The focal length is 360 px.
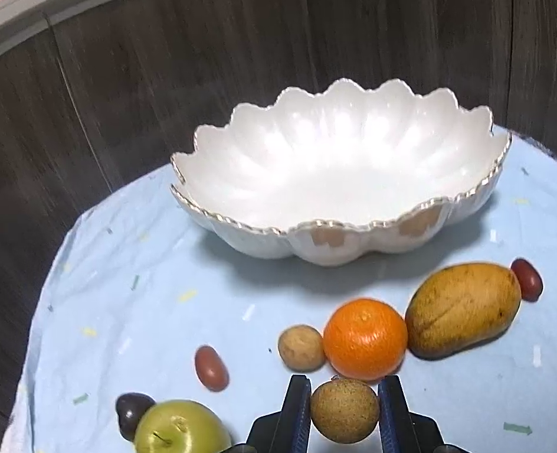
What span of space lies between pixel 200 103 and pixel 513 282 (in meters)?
0.532

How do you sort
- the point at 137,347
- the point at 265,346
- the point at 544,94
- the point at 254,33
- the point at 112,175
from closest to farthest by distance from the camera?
1. the point at 265,346
2. the point at 137,347
3. the point at 544,94
4. the point at 112,175
5. the point at 254,33

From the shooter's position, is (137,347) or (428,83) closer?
(137,347)

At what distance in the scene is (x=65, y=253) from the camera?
0.369 metres

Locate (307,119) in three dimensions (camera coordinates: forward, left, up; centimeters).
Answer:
(41.1, -3.0, 12.5)

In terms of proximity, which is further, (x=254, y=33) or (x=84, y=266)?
(x=254, y=33)

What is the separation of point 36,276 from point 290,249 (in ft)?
1.481

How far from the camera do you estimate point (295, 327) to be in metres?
0.201

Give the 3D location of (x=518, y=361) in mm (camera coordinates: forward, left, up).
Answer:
(162, -135, -73)

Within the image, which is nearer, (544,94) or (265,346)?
(265,346)

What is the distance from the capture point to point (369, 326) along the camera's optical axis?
0.175 metres

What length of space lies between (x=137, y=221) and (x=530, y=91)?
530 mm

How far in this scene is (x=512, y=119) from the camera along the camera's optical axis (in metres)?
0.439

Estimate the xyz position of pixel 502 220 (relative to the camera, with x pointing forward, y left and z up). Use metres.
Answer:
(0.259, -0.182, 0.011)

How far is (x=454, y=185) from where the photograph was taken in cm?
28.8

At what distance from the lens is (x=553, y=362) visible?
0.153 meters

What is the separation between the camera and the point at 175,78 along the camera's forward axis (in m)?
0.525

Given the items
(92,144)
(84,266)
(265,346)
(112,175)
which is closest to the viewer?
(265,346)

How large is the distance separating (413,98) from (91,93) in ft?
1.385

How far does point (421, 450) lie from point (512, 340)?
0.151m

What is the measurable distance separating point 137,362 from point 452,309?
20.7 centimetres

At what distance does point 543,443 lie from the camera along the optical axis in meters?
0.119

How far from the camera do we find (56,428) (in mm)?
194
